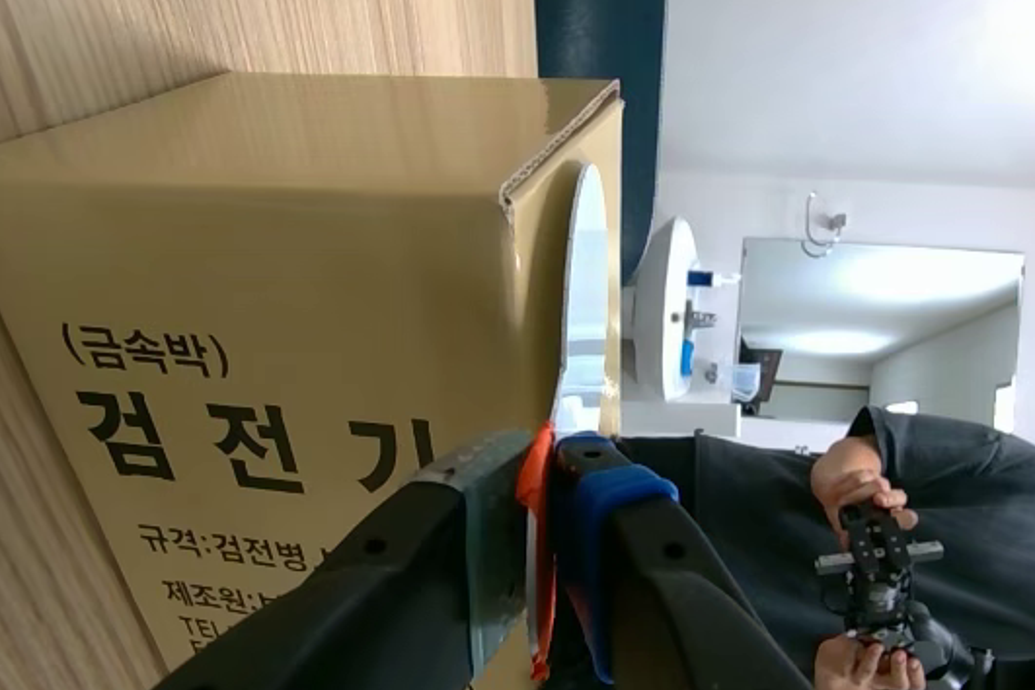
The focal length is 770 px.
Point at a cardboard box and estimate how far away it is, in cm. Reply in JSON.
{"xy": [279, 232], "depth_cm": 11.9}
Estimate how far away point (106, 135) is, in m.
0.14
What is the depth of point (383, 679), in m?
0.08
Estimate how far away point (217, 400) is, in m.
0.14
